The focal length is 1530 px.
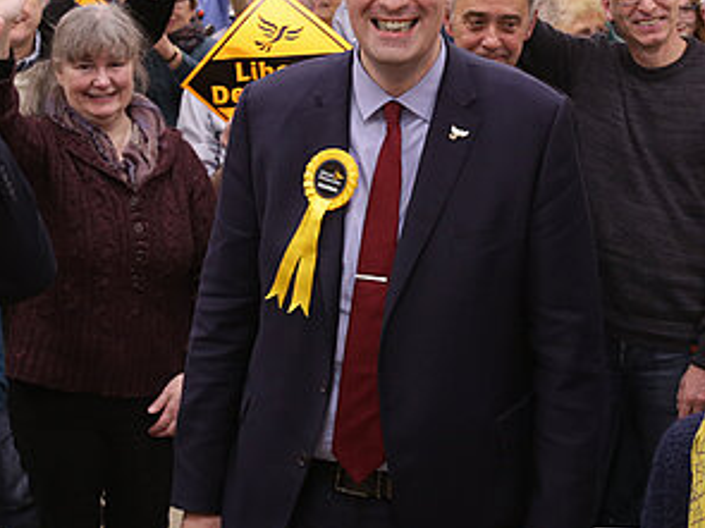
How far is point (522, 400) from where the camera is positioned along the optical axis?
7.99 ft

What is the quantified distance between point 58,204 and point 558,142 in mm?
1356

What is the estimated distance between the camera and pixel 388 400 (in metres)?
2.34

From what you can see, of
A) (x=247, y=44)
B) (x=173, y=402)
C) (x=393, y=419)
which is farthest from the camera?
(x=247, y=44)

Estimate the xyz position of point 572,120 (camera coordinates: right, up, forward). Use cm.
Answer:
(35, 23, 245)

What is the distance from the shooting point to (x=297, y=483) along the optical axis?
2.36m

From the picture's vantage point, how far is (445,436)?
235cm

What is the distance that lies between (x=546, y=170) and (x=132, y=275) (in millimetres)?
1302

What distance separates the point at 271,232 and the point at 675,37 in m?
1.58

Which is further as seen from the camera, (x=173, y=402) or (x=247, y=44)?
(x=247, y=44)

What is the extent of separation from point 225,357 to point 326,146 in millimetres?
381

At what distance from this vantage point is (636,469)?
12.2ft

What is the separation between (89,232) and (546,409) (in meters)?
1.32

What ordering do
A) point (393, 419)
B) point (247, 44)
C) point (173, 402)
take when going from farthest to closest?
point (247, 44) > point (173, 402) > point (393, 419)

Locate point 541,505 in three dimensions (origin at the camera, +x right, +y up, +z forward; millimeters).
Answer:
(293, -374, 2403)

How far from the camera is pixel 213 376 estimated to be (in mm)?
2491

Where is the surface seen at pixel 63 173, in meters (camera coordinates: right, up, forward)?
(-0.63, 0.20, 3.37)

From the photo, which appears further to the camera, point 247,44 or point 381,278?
point 247,44

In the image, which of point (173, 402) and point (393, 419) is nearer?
point (393, 419)

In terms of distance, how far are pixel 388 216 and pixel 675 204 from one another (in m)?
1.34

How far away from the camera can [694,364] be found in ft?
11.5

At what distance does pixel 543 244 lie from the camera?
2374 millimetres

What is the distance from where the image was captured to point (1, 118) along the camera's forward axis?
3161 mm
